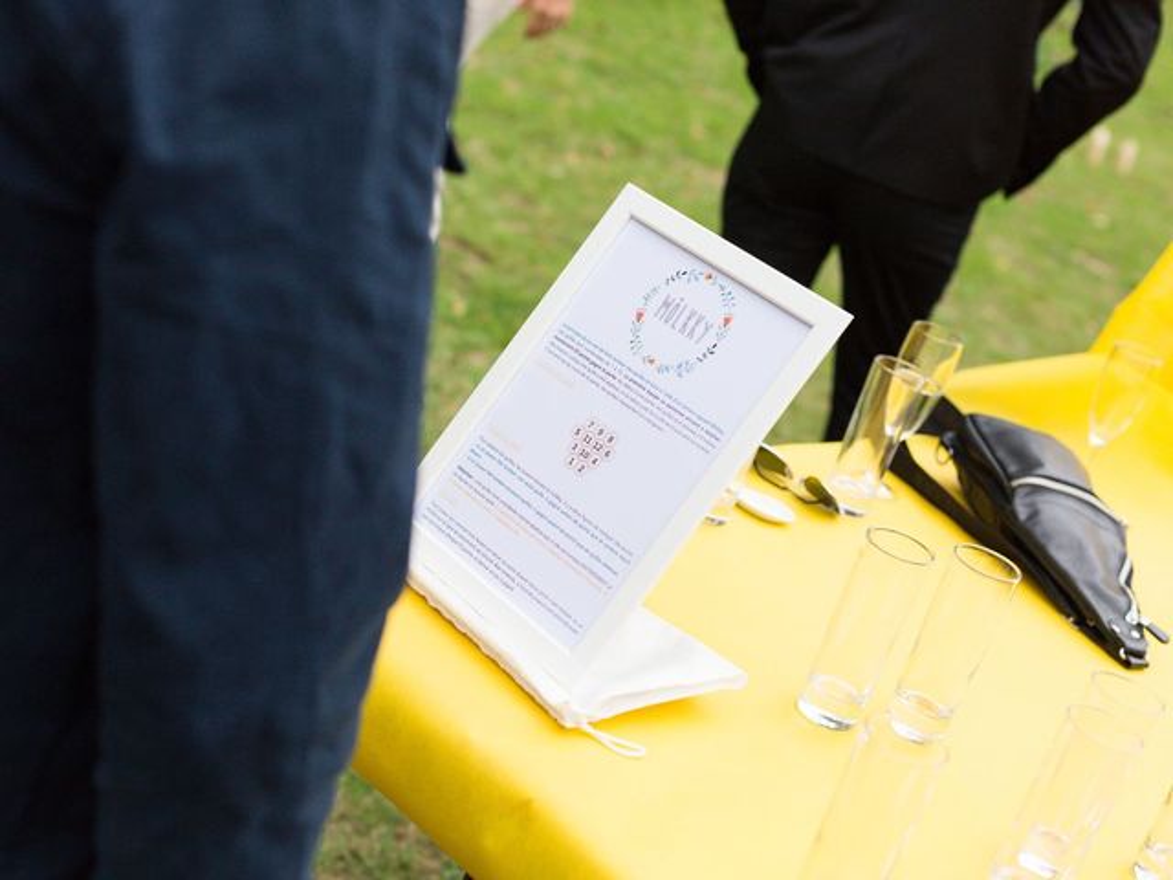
I need the length of the white picture frame at column 673, row 528. 0.30 m
Could a parallel gripper set to 0.09 m close around the champagne flute at column 933, row 367? yes
How long is the printed card in frame at column 607, row 435 from one end to the other? 0.30 m
